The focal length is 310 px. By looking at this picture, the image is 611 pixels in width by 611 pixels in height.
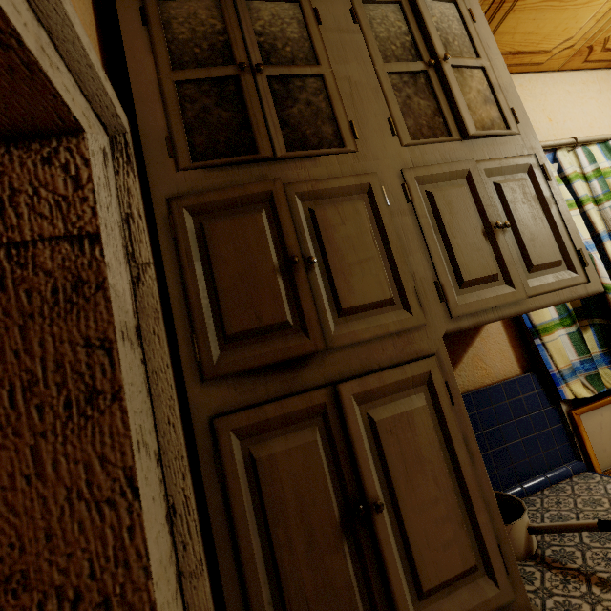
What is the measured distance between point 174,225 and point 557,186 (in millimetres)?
1242

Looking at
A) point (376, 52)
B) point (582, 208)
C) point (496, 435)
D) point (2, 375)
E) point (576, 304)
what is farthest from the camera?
point (582, 208)

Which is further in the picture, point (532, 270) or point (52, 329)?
point (532, 270)

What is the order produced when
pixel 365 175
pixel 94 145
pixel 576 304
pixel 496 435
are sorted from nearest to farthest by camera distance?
pixel 94 145 < pixel 365 175 < pixel 496 435 < pixel 576 304

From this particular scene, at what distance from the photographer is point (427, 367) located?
81 centimetres

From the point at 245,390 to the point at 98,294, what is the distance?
0.37m

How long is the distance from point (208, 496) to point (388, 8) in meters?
1.63

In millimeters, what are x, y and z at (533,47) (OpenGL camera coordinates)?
(1274, 1445, -1709)

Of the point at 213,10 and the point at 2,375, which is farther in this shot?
the point at 213,10

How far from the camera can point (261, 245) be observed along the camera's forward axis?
0.78 meters

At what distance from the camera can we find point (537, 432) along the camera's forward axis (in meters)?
1.35

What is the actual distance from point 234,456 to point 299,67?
113 centimetres

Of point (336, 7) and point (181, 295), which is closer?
point (181, 295)

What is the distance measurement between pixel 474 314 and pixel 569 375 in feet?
3.02

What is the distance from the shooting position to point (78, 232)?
1.87 ft

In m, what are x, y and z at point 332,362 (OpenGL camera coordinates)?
(0.07, -0.14, -0.78)

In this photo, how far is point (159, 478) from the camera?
0.60m

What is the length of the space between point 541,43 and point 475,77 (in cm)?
113

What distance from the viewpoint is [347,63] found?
3.28ft

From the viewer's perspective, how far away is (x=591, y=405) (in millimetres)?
1386

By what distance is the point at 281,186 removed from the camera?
82cm

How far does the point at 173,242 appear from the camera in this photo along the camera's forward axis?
2.54 feet

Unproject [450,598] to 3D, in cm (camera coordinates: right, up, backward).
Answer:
(33, -67, -70)
